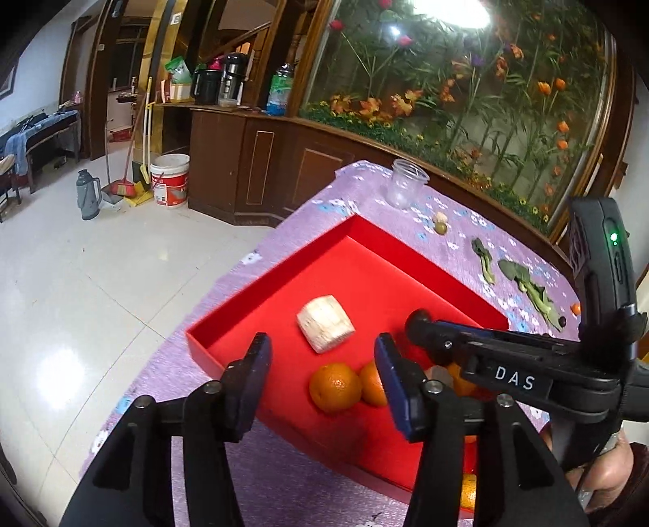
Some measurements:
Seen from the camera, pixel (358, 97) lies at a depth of 1.093 m.
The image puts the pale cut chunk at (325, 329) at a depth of 0.159 m.
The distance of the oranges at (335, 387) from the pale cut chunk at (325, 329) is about 0.039 m.
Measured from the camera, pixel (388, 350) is 0.102 m away.
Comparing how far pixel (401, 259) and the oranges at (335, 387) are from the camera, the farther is pixel (401, 259).
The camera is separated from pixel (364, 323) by 0.214 m.
